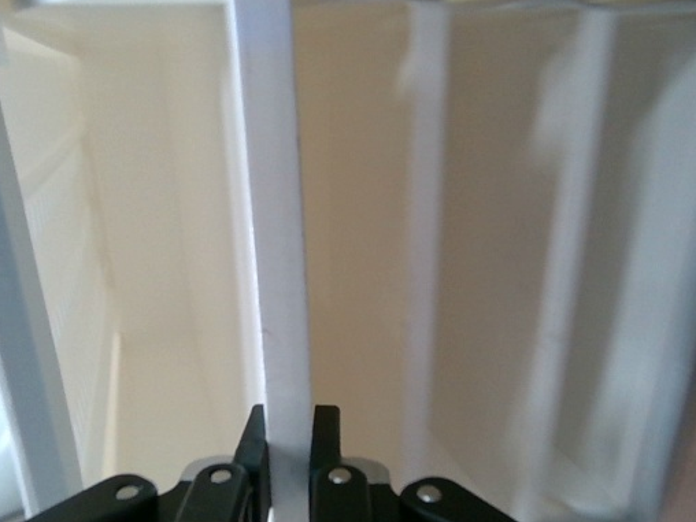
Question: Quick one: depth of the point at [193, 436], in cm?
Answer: 33.4cm from the camera.

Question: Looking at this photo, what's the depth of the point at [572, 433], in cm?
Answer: I'd say 30.7cm.

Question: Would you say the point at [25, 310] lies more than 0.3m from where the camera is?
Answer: no

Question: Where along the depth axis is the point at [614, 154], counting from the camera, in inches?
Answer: The point at [614, 154] sits about 10.2in away.

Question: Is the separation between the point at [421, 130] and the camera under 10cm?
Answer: no

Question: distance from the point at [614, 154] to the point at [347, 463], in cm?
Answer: Close to 21.1cm.

